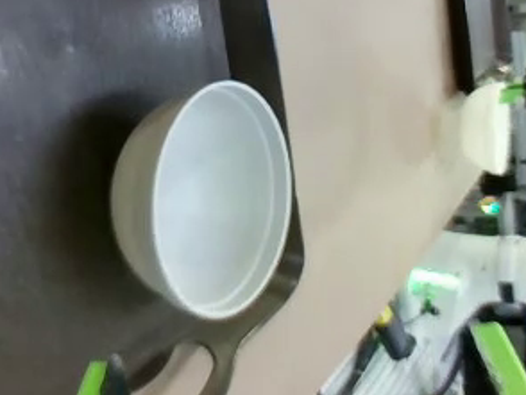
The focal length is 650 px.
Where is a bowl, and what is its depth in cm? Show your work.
Pixel: (201, 186)
Opposite edges: (201, 90), (201, 317)
Span in the image = 317 - 90 = 227 px
Actual span ≈ 11.1 cm
Depth = focal length · actual span / span in the image = 650 · 11.1 / 227 = 31.8 cm
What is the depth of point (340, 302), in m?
0.541
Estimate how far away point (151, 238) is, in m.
0.260
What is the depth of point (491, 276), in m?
1.016
